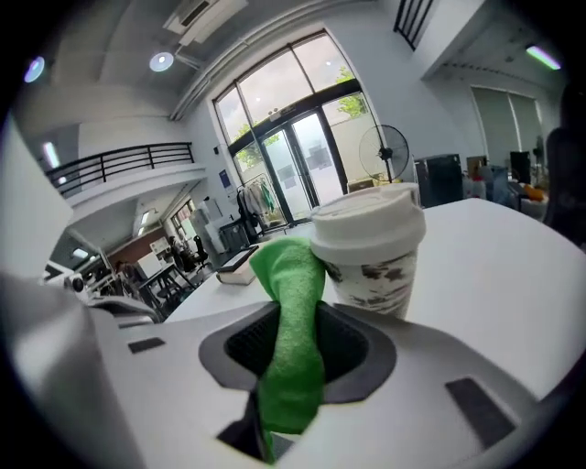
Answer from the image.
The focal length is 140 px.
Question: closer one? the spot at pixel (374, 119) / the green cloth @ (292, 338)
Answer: the green cloth @ (292, 338)

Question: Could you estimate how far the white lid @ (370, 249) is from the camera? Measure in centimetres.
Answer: ~7cm

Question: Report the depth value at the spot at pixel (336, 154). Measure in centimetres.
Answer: ~266cm

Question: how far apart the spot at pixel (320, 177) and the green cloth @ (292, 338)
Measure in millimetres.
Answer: ~3254mm

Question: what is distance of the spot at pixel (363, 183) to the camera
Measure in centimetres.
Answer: ~233cm

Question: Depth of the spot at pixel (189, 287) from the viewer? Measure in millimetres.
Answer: ~1679mm

